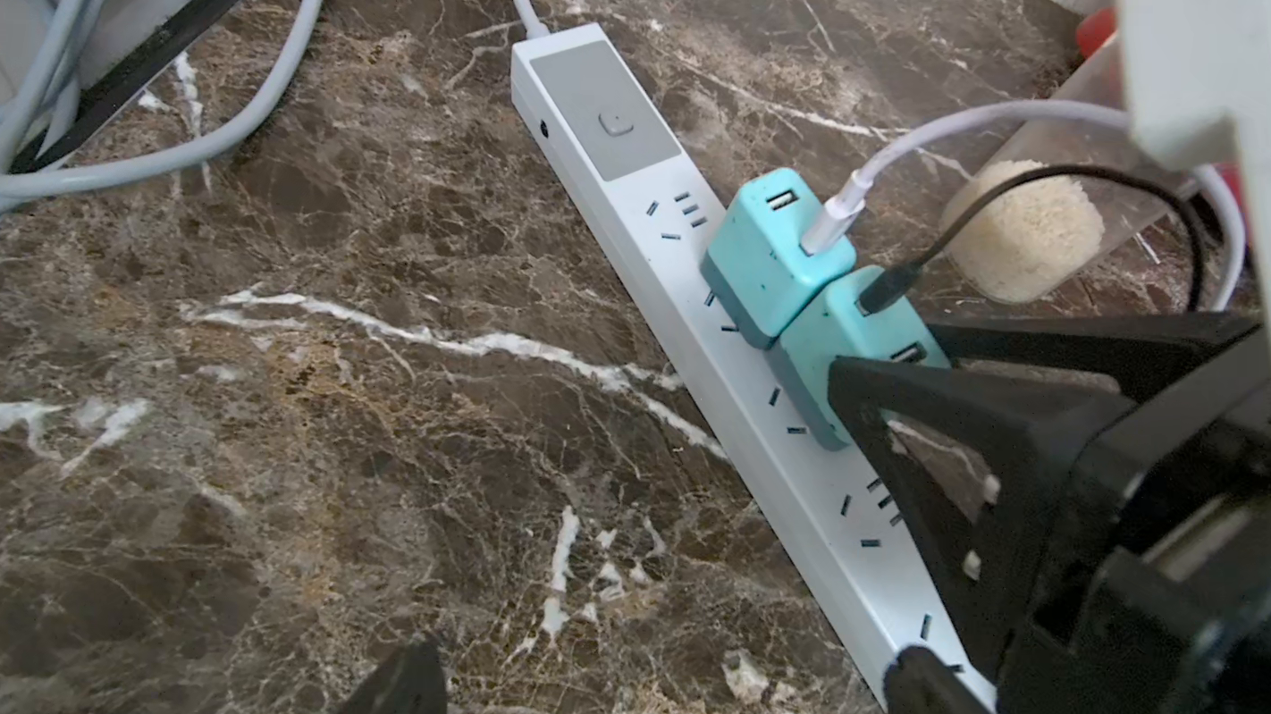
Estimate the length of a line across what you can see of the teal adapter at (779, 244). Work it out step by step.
Physical size ≈ 4.6 cm
Edges: (720, 301), (820, 206)
Apparent size = √((820 - 720)² + (301 - 206)²) = 138 px
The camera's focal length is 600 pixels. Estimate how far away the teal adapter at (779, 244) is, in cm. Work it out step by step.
Depth = focal length · physical size / apparent size = 600 · 4.6 / 138 = 20.0 cm
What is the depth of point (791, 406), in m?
0.212
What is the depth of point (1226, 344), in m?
0.125
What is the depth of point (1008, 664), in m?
0.109
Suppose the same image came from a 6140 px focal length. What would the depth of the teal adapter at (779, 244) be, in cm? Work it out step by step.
Depth = focal length · physical size / apparent size = 6140 · 4.6 / 138 = 204.7 cm
